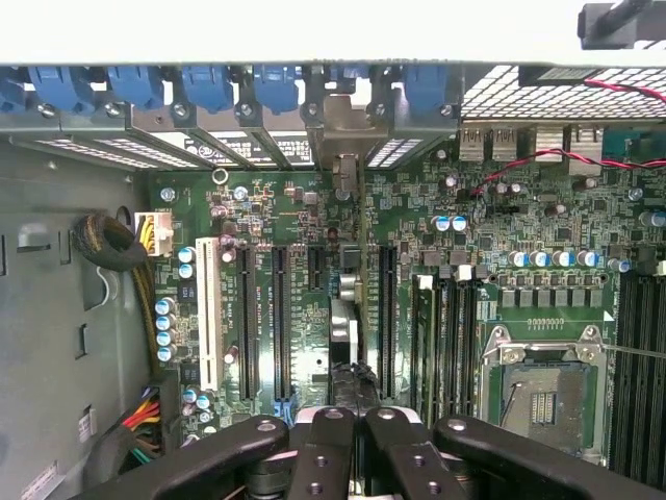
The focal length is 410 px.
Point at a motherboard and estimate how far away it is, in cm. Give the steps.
Pixel: (480, 301)
Edge pixels: (156, 276), (656, 313)
Apparent span = sqrt((656 - 156)^2 + (313 - 276)^2) = 501 px
Actual span: about 29.5 cm
Distance = focal length * actual span / apparent span = 410 * 29.5 / 501 = 24.1 cm
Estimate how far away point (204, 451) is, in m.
0.09
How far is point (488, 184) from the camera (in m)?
0.23
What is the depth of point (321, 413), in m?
0.11
